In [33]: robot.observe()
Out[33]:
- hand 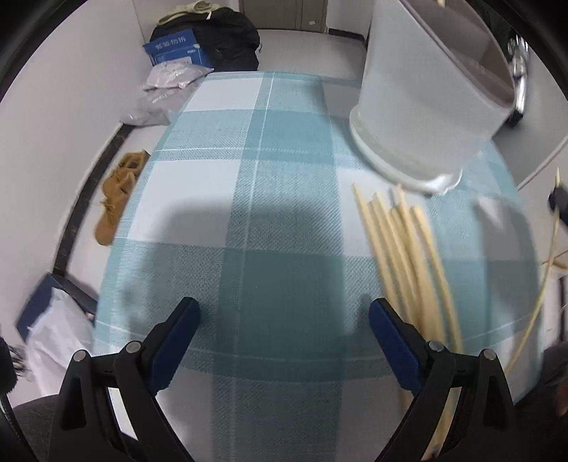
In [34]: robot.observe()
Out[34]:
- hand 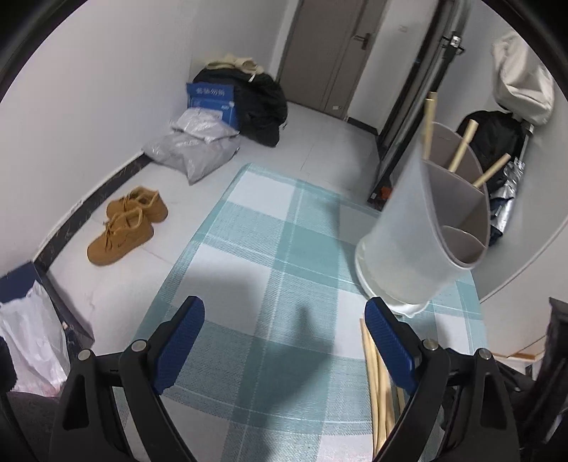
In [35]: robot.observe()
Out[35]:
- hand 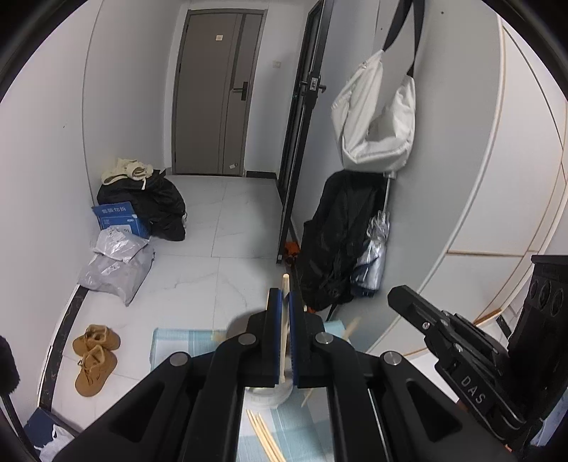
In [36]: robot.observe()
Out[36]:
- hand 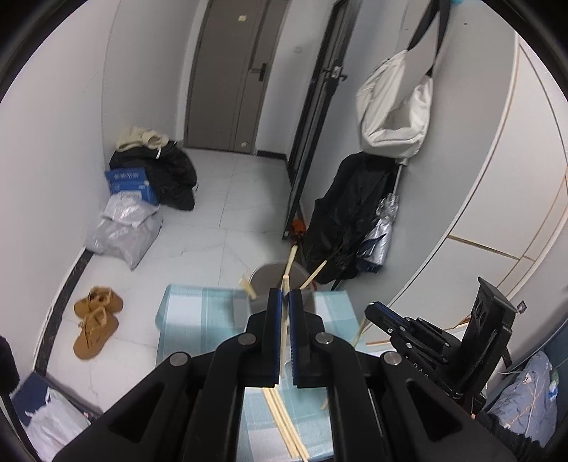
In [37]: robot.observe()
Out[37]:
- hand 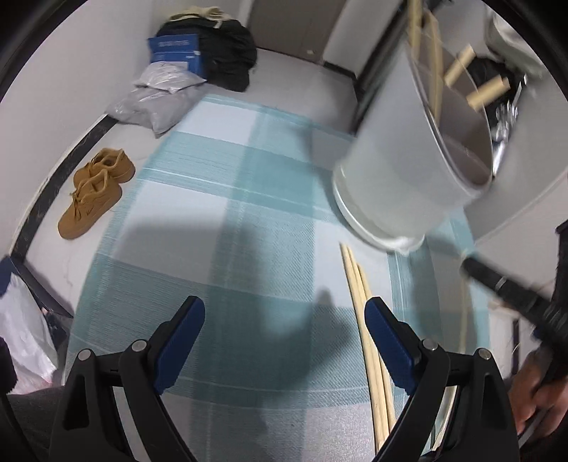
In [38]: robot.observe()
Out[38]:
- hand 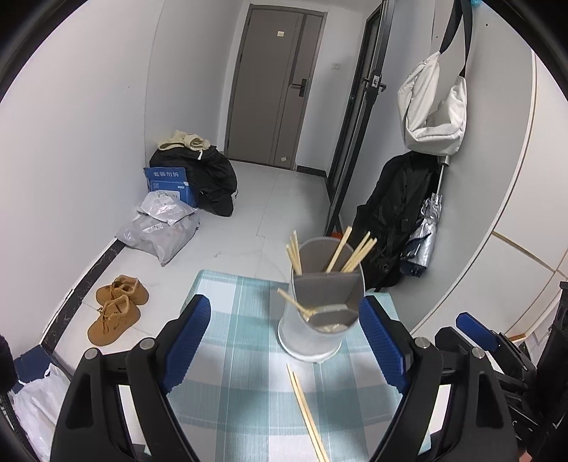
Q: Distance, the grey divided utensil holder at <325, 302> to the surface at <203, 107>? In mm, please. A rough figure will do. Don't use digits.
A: Two thousand ten millimetres.
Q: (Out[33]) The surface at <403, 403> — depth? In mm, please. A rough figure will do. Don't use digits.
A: Ninety-three millimetres.
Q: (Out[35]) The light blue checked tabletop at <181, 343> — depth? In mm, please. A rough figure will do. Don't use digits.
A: Three hundred ninety-five millimetres.
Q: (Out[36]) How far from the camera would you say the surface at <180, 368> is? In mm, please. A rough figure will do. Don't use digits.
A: Sixty-three millimetres.
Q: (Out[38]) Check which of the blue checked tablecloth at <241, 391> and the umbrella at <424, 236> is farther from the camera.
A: The umbrella.
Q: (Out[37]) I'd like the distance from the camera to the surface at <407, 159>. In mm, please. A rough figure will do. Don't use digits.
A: One hundred eleven millimetres.
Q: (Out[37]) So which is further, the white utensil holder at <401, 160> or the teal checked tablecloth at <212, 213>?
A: The teal checked tablecloth.
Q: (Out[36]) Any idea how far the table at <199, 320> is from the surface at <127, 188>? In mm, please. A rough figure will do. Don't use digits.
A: One thousand sixty-six millimetres.
